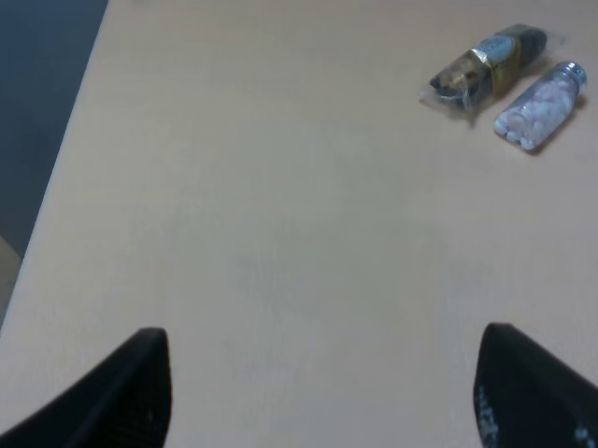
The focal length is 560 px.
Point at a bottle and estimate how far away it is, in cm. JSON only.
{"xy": [534, 116], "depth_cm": 49.3}
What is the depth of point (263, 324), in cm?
40.1
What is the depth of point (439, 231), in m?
0.45
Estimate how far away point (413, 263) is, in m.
0.43
